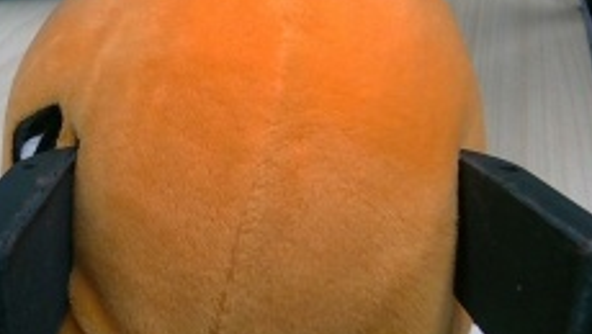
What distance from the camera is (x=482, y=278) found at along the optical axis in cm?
8.9

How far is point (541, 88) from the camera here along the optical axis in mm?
252

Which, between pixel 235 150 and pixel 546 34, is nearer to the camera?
pixel 235 150

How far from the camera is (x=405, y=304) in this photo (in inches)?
3.22

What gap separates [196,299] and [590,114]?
0.216 metres

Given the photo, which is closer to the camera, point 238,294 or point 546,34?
point 238,294

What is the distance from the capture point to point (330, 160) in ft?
0.256

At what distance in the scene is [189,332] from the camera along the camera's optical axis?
0.242ft

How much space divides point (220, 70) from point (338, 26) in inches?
0.75

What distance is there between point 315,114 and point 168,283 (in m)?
0.031

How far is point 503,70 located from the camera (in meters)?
0.258

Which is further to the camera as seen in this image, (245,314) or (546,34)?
(546,34)

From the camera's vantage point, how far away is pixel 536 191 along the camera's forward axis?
0.280 feet

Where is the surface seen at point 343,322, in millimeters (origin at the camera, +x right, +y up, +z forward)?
(6, -21, 77)

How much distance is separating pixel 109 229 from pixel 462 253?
5.5cm

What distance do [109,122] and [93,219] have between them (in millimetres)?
15

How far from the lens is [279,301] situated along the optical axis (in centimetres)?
7.5

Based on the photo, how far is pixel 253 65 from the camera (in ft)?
0.254

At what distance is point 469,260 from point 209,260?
0.042 m

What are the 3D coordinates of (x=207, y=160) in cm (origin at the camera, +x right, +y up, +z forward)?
(-1.2, 0.1, 7.5)

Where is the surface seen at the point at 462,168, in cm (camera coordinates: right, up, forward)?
(2.6, 0.0, 9.5)
